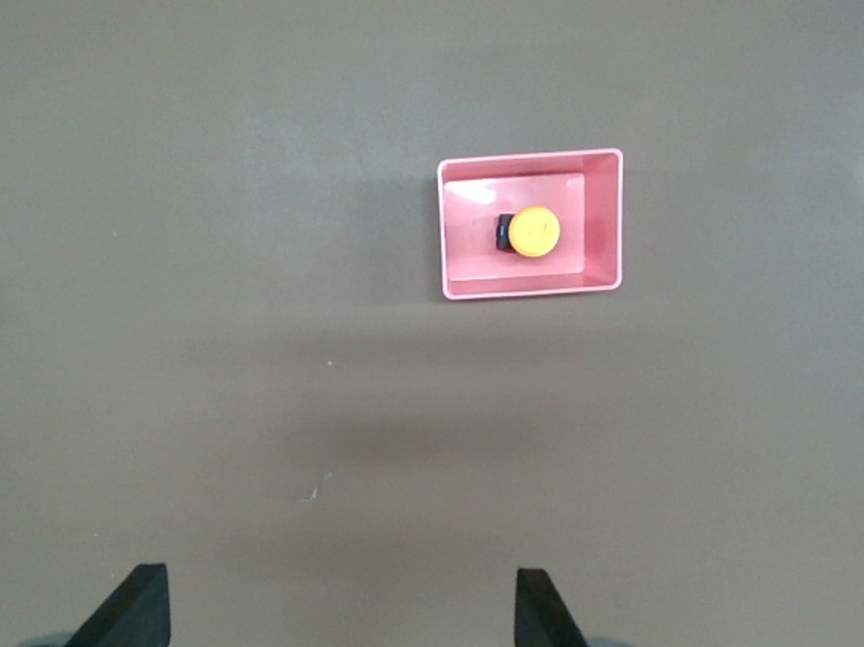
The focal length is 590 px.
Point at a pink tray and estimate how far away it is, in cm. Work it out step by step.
Location: (577, 183)
Opposite edges: (441, 229), (619, 219)
Apparent size = √((619 − 441)² + (229 − 219)²) = 178 px
Actual size ≈ 15.2 cm
Depth = focal length × actual size / apparent size = 590 × 15.2 / 178 = 50.4 cm
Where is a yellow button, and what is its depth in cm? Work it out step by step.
Location: (533, 229)
Opposite edges: (534, 206), (534, 257)
Apparent size = 257 − 206 = 51 px
Actual size ≈ 3.8 cm
Depth = focal length × actual size / apparent size = 590 × 3.8 / 51 = 44.0 cm
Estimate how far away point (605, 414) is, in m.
0.570
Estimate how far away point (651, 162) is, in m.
0.524
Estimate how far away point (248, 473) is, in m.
0.584
